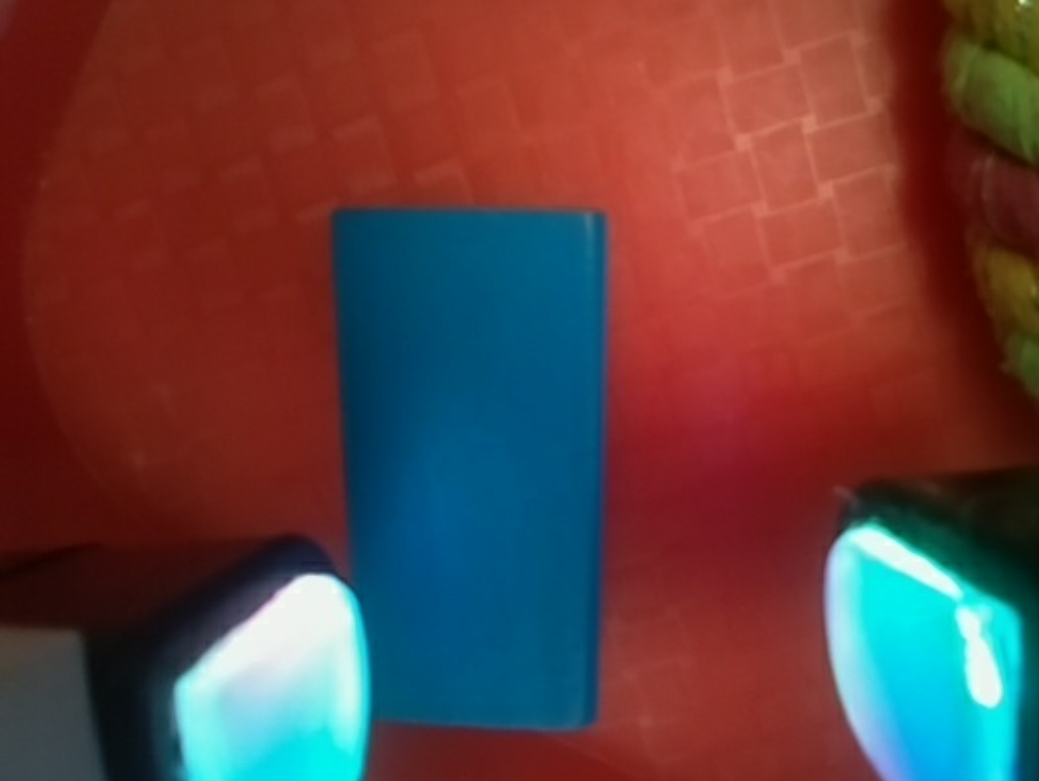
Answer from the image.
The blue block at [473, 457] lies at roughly 7.4 centimeters from the camera.
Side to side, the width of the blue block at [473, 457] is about 3.0 centimeters.
